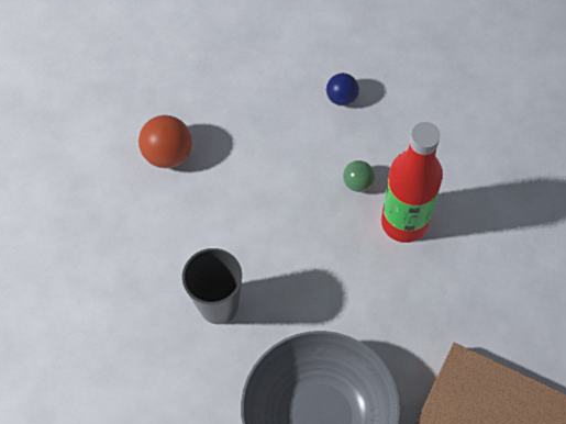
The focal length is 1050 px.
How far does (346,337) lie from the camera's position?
3.909 ft

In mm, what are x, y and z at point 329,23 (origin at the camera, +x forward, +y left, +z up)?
(1421, -62, 254)

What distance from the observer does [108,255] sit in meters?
1.29

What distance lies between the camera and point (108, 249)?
1.29 metres

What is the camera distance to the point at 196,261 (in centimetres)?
118.7

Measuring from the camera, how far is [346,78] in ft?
4.39

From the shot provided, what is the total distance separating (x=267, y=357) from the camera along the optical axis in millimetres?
1189

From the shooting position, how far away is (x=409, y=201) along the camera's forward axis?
3.872ft

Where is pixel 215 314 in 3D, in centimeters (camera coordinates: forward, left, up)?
(120.2, 7.7, -11.8)

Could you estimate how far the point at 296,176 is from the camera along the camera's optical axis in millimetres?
1331

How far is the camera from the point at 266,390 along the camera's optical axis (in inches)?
47.27

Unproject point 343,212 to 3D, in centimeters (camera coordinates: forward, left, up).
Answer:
(131.0, -7.6, -0.1)
